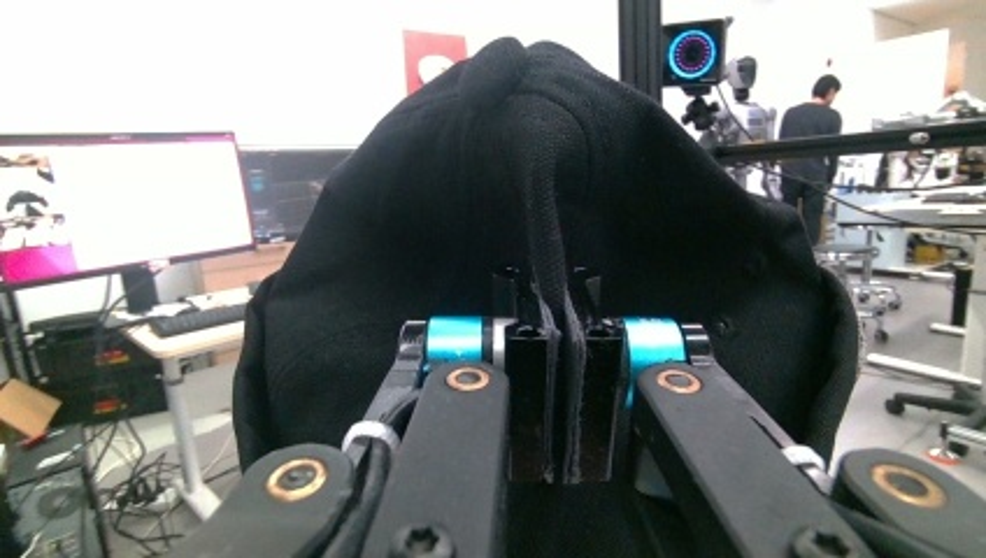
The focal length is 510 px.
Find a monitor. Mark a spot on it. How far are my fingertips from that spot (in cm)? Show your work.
Where the fingertips would meet: pixel (536, 312), depth ≈ 11.4 cm
Monitor: pixel (124, 203), depth ≈ 133.7 cm
Ahead = object depth − fingertip depth = 133.7 − 11.4 = 122.3 cm
Right of the fingertips ≈ -99.5 cm
Down from the fingertips ≈ -20.9 cm
Straight-line distance = √(ahead² + right² + down²) = √(122.3² + (-99.5)² + (-20.9)²) = 159.0 cm
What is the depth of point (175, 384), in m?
1.490
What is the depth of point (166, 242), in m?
1.410
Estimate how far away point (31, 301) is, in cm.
233.0
